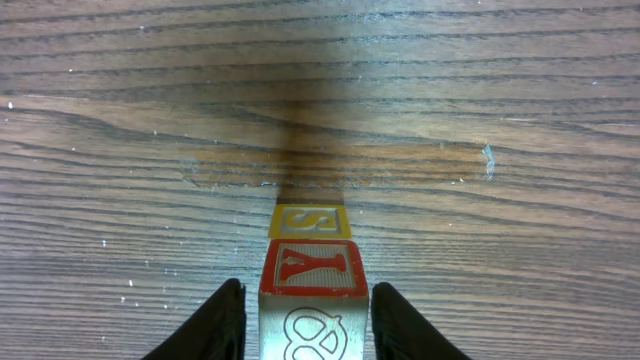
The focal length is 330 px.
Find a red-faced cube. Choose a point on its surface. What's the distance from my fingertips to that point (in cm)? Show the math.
Where the fingertips would meet: pixel (316, 297), depth ≈ 9.5 cm
Red-faced cube: pixel (314, 293), depth ≈ 8.5 cm
Ahead = object depth - fingertip depth = 8.5 - 9.5 = -1.0 cm
Right of the fingertips ≈ -0.1 cm
Down from the fingertips ≈ -0.5 cm
Total distance = sqrt(ahead^2 + right^2 + down^2) = sqrt((-1.0)^2 + (-0.1)^2 + (-0.5)^2) = 1.1 cm
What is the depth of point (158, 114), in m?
0.128
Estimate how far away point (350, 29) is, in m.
0.120
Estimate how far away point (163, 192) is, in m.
0.139
